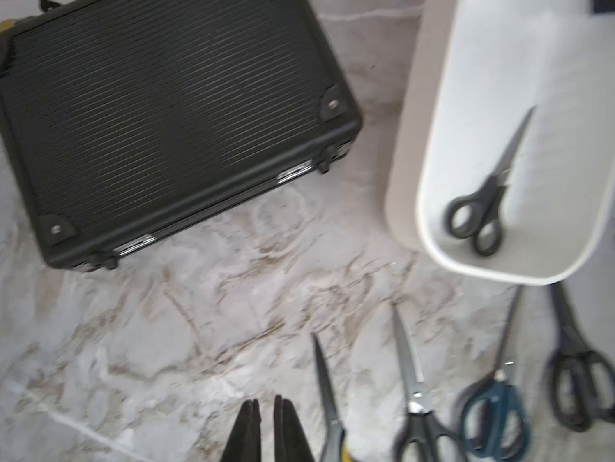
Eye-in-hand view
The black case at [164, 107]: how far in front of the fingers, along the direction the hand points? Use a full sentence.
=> The forward distance from the fingertips along the tool axis to the black case at [164, 107] is 19.4 centimetres.
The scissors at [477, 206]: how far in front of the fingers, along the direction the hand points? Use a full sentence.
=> The forward distance from the fingertips along the tool axis to the scissors at [477, 206] is 20.0 centimetres.
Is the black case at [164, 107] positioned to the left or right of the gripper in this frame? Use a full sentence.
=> The black case at [164, 107] is positioned to the gripper's left.
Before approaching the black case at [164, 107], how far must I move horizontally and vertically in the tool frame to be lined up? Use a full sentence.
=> The alignment correction needed for the black case at [164, 107] in the gripper's frame is 8.6 centimetres to the left and 8.6 centimetres up.
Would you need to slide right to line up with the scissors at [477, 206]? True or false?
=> true
